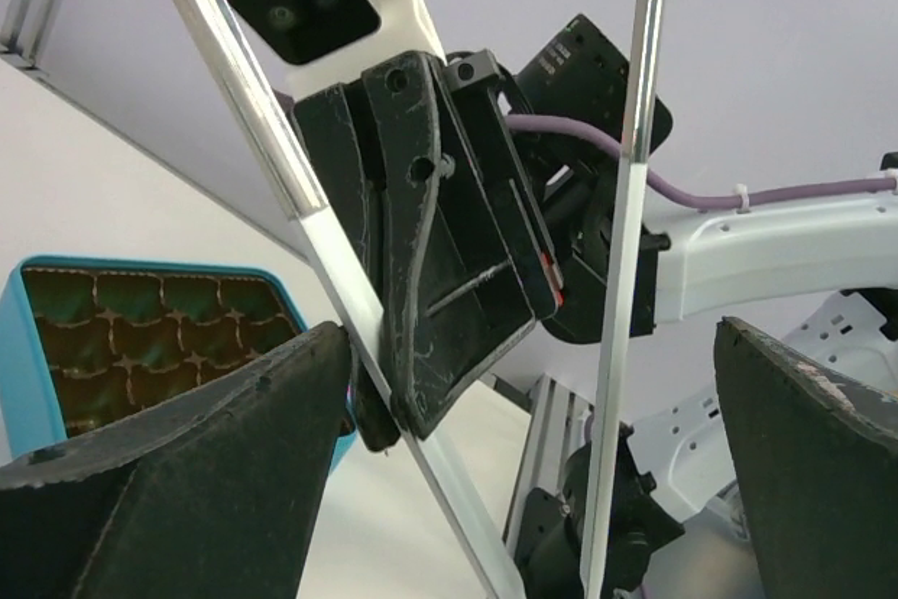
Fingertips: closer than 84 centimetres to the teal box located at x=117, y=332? Yep
